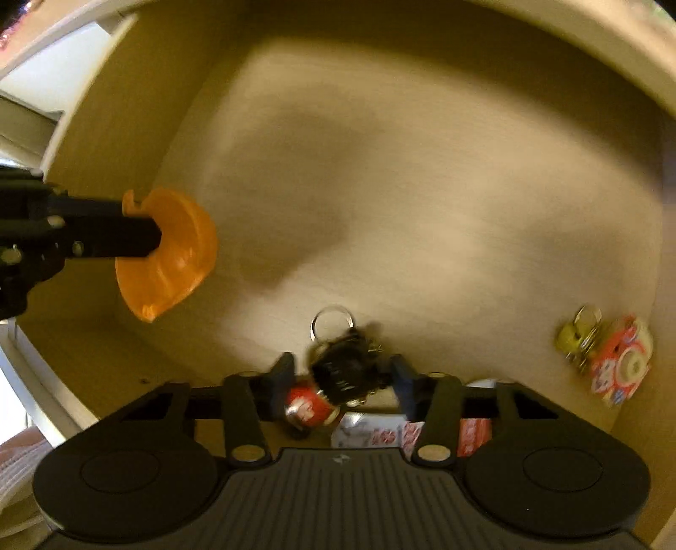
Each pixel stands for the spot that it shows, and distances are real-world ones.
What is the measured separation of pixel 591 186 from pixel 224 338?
0.262 meters

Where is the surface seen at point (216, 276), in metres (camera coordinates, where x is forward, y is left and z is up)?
(0.191, 0.082, 0.008)

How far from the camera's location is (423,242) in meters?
0.171

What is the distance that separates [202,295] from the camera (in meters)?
0.193

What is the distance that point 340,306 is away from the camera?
0.179 meters

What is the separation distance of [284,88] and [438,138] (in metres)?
0.108

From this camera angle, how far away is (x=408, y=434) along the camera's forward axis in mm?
171

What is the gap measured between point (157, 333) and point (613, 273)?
321 millimetres

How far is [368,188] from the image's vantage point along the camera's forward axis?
174 mm

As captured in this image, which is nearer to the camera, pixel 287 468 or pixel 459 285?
pixel 287 468

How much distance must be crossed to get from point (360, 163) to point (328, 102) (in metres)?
0.049

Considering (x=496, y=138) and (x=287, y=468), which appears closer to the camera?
(x=287, y=468)

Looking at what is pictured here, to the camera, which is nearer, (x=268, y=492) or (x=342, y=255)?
(x=268, y=492)

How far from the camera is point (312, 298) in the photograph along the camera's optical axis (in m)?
0.181

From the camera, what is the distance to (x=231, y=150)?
186 millimetres

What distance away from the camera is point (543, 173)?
0.515 ft

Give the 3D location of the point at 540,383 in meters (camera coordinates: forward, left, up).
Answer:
(0.161, -0.122, -0.058)

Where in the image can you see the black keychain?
(344, 370)
